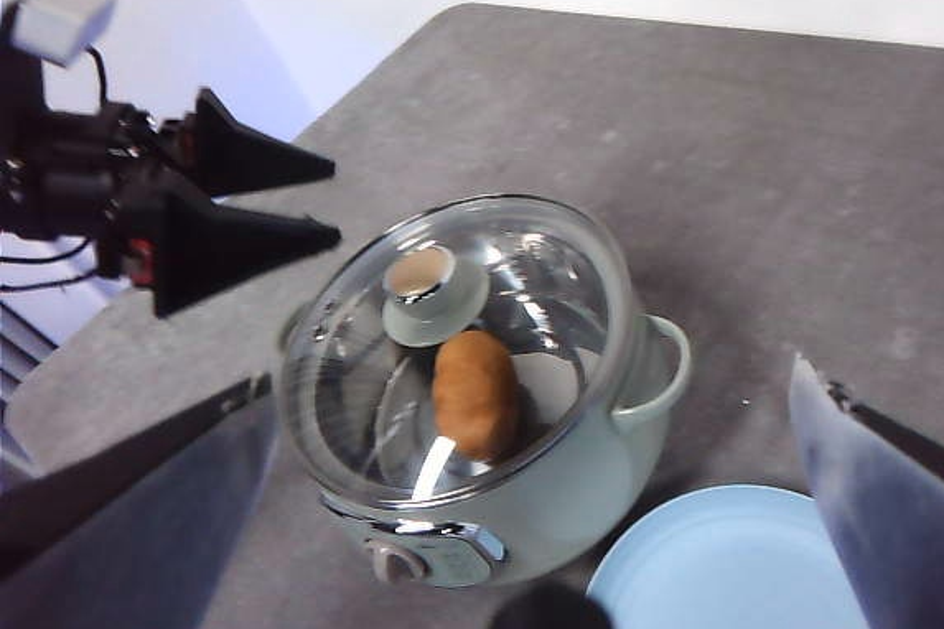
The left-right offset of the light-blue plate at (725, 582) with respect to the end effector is 11.3 centimeters to the right.
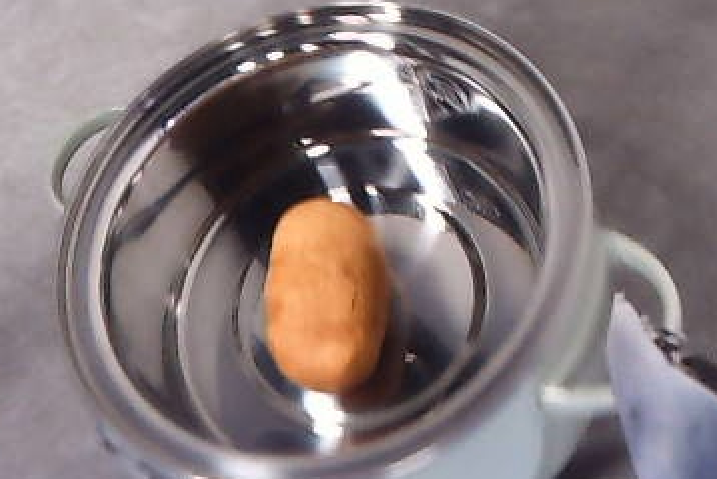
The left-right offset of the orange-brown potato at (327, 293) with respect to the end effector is 1.1 centimeters to the right.
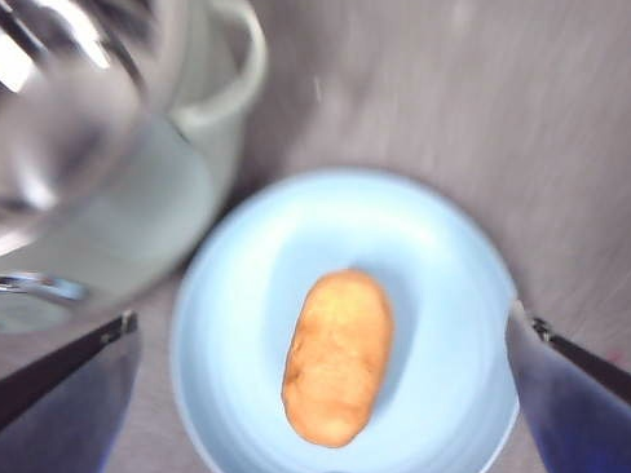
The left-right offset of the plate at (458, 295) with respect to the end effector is 8.0 centimeters to the right.
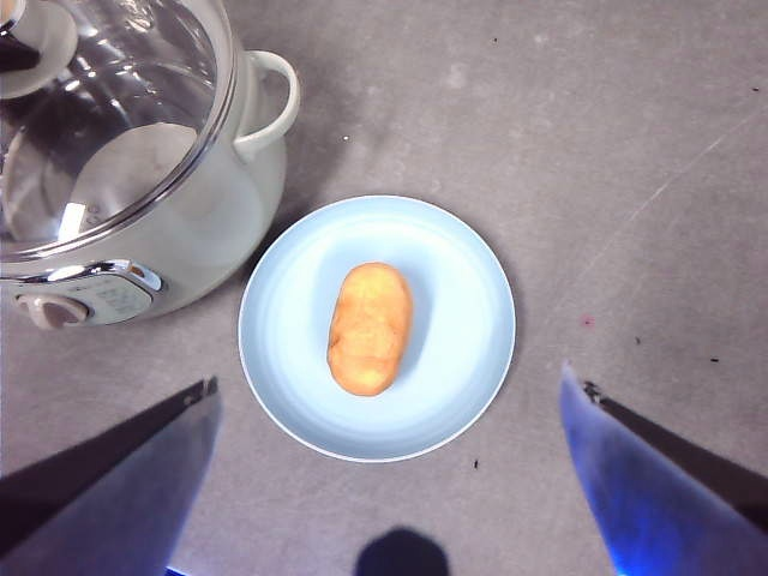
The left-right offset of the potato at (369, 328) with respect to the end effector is 1.6 centimeters to the left.
